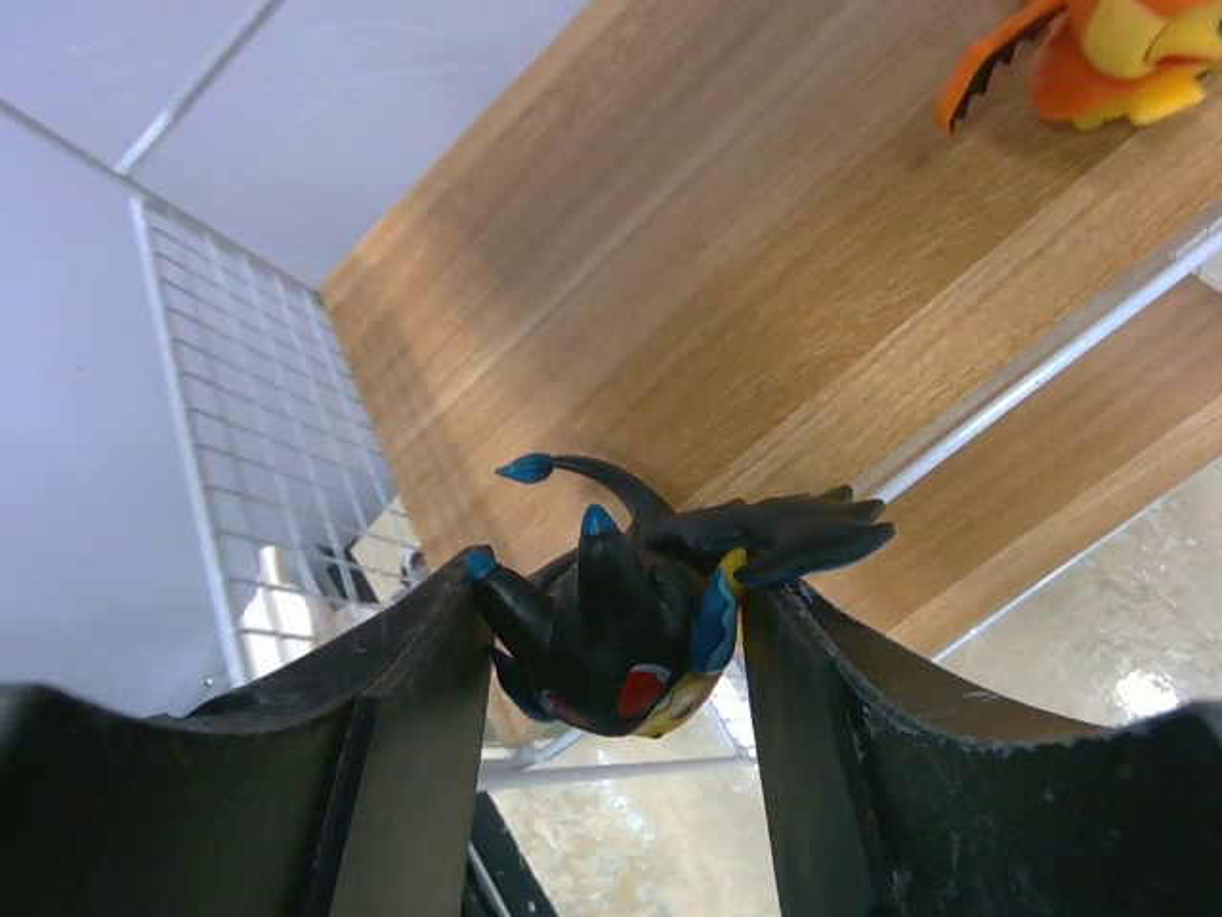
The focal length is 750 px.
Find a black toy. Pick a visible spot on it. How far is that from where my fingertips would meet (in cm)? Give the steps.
Where the fingertips would meet: at (619, 560), depth ≈ 14.9 cm
Black toy: at (617, 635), depth ≈ 11.3 cm
Forward = object depth − fingertip depth = 11.3 − 14.9 = -3.6 cm
Right of the fingertips ≈ 0.0 cm
Down from the fingertips ≈ 0.7 cm
Straight-line distance = √(forward² + right² + down²) = √((-3.6)² + 0.0² + 0.7²) = 3.7 cm
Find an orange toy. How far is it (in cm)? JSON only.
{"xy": [1114, 58], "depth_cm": 13.3}
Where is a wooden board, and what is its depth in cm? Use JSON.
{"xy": [711, 262], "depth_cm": 19.5}
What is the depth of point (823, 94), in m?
0.192
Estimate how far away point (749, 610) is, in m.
0.124
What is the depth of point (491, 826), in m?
0.464
